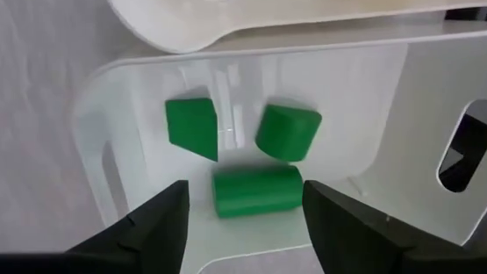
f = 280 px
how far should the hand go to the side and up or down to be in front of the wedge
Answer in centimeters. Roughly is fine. Left: 3 centimeters, up: 0 centimeters
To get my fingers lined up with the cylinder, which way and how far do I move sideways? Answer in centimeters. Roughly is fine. Right: 2 centimeters
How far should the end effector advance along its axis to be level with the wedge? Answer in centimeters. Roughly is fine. 8 centimeters
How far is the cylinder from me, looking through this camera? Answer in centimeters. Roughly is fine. 20 centimeters
